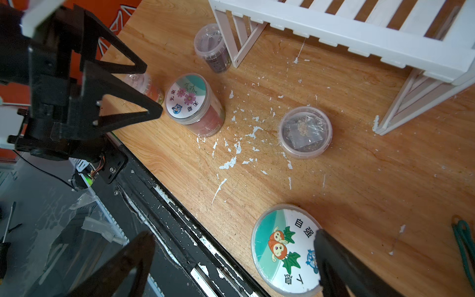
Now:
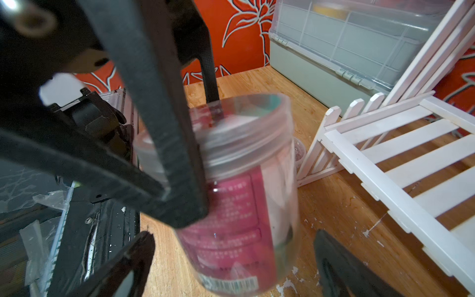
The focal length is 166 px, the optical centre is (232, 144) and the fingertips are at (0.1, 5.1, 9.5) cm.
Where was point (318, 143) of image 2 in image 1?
[221, 14]
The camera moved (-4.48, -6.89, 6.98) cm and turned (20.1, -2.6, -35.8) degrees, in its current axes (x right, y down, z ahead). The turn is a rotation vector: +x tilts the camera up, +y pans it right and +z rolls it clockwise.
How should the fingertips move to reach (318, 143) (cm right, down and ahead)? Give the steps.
In image 1: (221, 14)
Lens distortion: small, but non-square pixels can throw off triangulation
Depth by eye ~ 24.1 cm
Right of the camera = (x - centre x) * depth / focal length = (318 - 232) * 24.1 / 166 = 12.5 cm
Down from the camera = (y - centre y) * depth / focal length = (143 - 144) * 24.1 / 166 = -0.1 cm
Offset = (right, down, depth) - fingertips = (12.5, -0.1, 24.1) - (0.1, 5.1, 9.5) = (12.4, -5.2, 14.6) cm
Between the fingers? no
